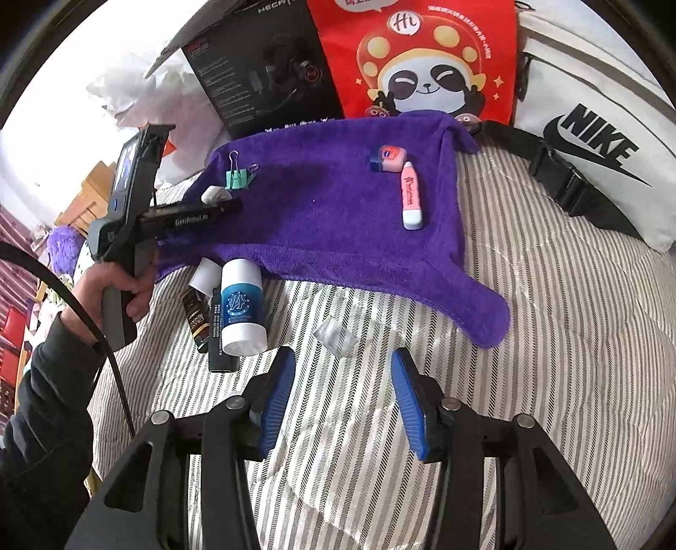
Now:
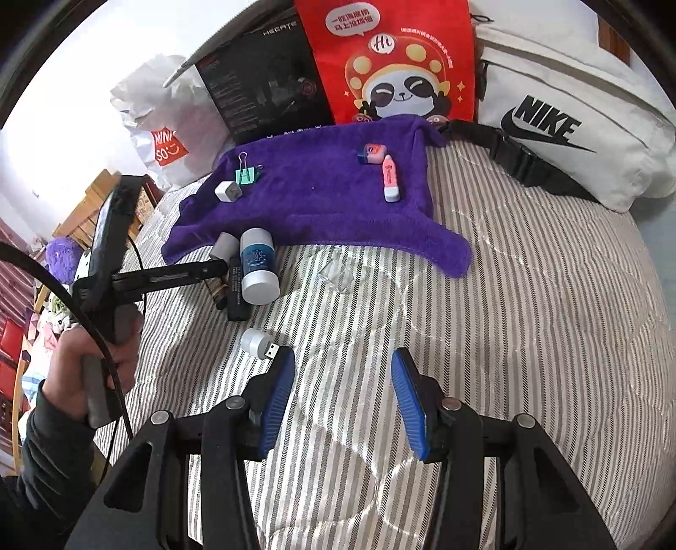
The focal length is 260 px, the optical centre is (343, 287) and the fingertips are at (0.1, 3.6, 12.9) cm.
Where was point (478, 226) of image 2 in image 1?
[516, 271]
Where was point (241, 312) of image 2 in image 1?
[224, 363]
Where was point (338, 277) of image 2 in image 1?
[339, 335]
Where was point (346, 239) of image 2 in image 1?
[351, 282]
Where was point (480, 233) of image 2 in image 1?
[518, 282]
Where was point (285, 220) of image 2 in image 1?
[278, 252]
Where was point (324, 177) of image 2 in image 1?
[329, 186]
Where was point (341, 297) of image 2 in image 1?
[341, 361]
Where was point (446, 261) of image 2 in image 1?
[477, 328]
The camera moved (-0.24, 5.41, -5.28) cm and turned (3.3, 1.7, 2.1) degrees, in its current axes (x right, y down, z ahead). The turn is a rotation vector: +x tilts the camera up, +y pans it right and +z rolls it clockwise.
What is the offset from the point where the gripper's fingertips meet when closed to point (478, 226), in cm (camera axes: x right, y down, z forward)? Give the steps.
Same point in image 1: (516, 271)
Lens distortion: too large to triangulate
Estimated depth ≈ 23.3 cm
Right of the camera ≈ 13.7 cm
Down from the camera ≈ -6.2 cm
Offset = (right, down, depth) - fingertips = (13.7, -6.2, 23.3) - (0.1, 3.6, 12.9) = (13.6, -9.8, 10.4) cm
Would closing now pinch that exact spot? no
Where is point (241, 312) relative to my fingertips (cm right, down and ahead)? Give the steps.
Same point in image 1: (224, 363)
Lens distortion: too large to triangulate
Estimated depth ≈ 23.7 cm
Right of the camera ≈ -9.9 cm
Down from the camera ≈ 2.3 cm
Offset = (right, down, depth) - fingertips = (-9.9, 2.3, 23.7) - (0.1, 3.6, 12.9) = (-10.0, -1.3, 10.8) cm
Would closing now pinch that exact spot? no
